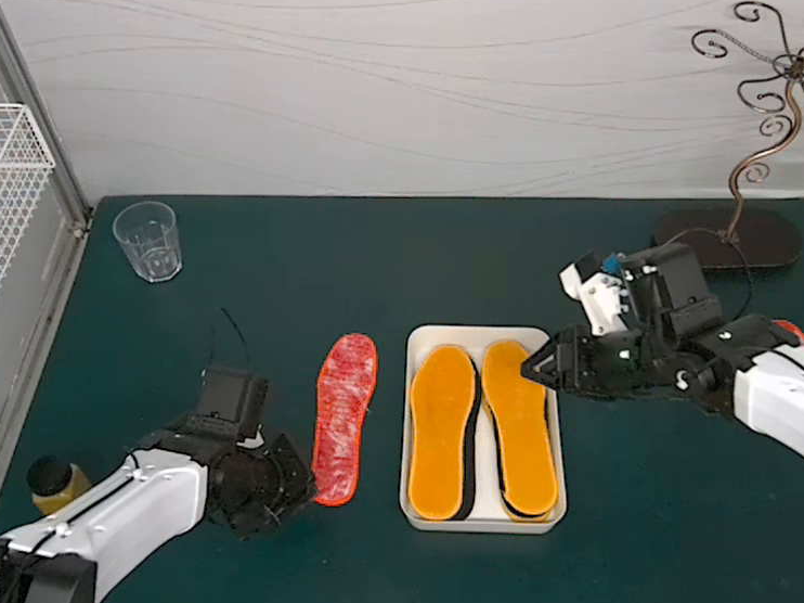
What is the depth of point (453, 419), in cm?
97.6
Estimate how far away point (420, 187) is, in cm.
127.1
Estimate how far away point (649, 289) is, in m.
0.70
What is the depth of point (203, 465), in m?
0.64
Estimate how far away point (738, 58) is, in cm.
97.3
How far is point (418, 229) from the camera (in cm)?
114.6
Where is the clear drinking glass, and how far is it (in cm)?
(147, 232), 114.9 cm
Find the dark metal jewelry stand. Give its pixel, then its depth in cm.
(727, 240), 118.1 cm
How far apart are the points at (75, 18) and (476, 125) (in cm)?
55.8
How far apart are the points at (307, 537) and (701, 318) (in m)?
0.51
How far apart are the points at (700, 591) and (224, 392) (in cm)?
57.3
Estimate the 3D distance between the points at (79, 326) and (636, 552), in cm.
78.4
